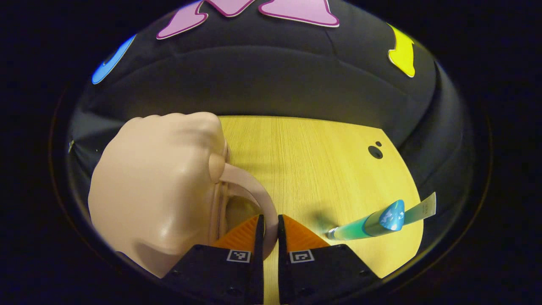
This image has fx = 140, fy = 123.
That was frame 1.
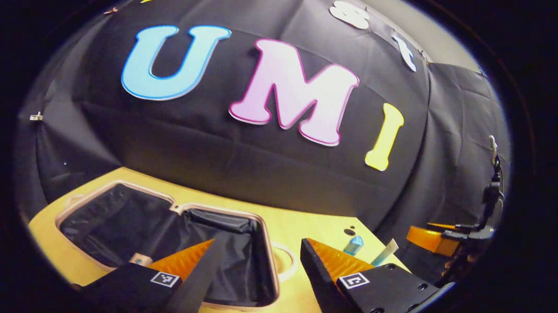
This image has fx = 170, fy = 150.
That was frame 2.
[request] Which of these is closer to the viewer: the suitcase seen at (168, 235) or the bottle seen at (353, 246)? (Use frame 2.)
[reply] The suitcase.
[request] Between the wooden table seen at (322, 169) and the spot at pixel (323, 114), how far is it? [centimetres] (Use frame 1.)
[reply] 19 cm
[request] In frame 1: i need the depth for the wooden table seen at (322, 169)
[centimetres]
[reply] It's 27 cm away.
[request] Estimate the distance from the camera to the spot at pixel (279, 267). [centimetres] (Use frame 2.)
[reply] 33 cm, roughly.
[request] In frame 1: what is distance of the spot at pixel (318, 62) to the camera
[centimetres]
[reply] 21 cm from the camera.
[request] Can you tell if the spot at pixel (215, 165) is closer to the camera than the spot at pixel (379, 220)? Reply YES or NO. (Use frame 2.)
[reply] YES
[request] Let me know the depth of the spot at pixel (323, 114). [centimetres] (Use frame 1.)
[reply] Roughly 35 cm from the viewpoint.
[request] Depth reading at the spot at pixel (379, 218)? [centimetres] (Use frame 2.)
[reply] 73 cm.
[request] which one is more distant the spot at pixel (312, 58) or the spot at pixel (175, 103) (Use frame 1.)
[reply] The spot at pixel (175, 103) is deeper.
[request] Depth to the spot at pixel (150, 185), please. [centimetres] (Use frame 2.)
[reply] Approximately 47 cm.
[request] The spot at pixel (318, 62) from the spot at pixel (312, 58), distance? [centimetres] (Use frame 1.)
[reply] About 2 cm, straight-line.
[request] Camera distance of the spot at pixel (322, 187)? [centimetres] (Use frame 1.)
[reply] Roughly 24 cm from the viewpoint.
